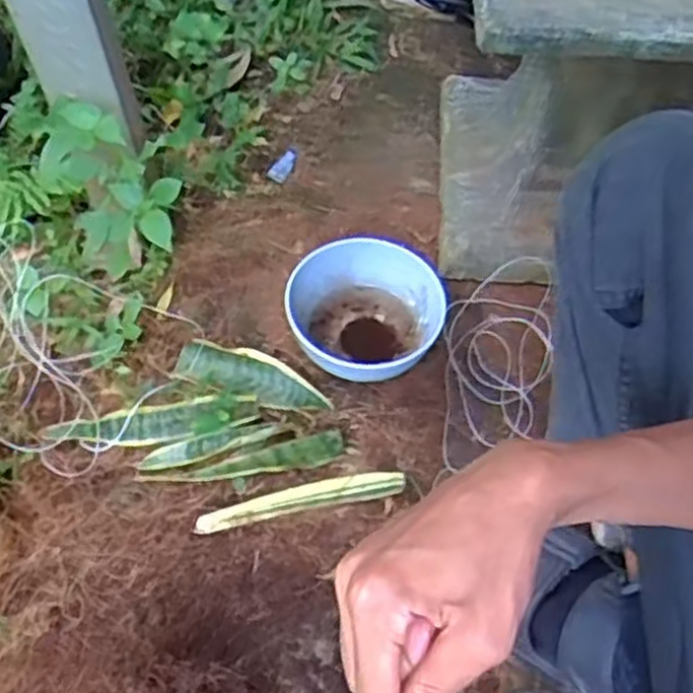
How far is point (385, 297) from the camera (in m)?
0.75
